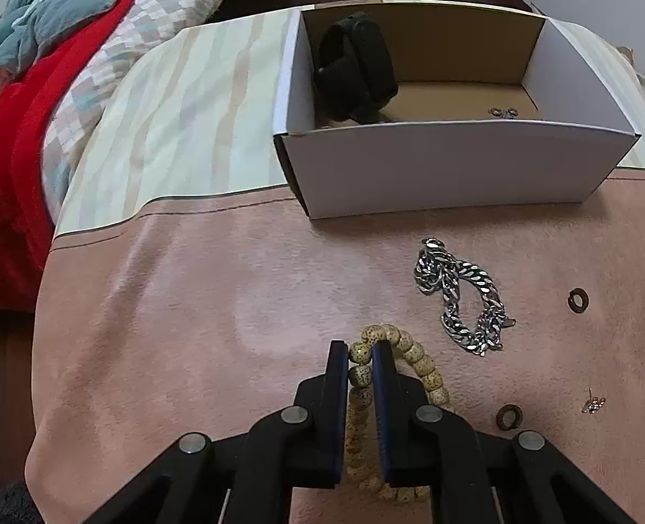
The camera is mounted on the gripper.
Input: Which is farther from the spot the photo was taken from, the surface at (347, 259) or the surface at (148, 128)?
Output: surface at (148, 128)
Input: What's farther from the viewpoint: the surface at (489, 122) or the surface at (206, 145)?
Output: surface at (206, 145)
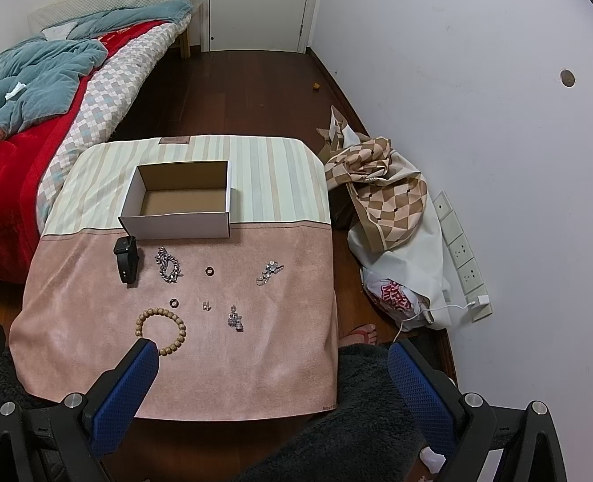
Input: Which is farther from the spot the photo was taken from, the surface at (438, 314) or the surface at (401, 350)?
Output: surface at (438, 314)
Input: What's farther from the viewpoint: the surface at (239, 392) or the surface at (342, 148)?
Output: surface at (342, 148)
